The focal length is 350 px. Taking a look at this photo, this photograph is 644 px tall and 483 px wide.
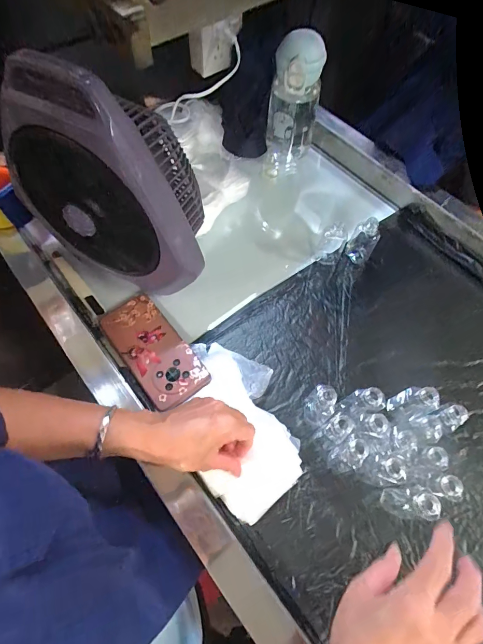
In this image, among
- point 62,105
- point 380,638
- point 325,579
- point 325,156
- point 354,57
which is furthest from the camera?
point 325,156

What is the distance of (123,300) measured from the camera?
0.512 m

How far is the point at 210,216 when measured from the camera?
1.804 feet

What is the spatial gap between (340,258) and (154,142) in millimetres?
322

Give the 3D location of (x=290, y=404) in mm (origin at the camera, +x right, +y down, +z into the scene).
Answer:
(63, 106, 451)

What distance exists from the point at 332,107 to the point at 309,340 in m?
0.396

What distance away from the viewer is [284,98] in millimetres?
565

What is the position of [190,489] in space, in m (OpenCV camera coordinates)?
(-0.060, 0.199, 0.413)

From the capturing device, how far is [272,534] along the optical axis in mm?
380

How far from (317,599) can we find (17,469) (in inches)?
12.83

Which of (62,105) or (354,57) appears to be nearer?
(62,105)

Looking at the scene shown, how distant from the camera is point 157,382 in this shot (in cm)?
43.3

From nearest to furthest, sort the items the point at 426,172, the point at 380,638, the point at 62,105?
the point at 380,638
the point at 62,105
the point at 426,172

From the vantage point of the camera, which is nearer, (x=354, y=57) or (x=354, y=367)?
(x=354, y=367)

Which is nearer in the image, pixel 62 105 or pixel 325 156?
pixel 62 105

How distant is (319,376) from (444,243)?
0.316 metres

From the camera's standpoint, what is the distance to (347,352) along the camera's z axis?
0.489 meters

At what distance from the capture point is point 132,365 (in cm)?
44.3

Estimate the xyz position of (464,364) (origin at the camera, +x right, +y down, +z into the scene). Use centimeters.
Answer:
(30.9, 5.9, 48.4)

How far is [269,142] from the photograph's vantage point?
63.7cm

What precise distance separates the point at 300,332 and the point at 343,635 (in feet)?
1.061

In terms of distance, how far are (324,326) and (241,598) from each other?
348mm

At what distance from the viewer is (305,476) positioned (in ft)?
1.342
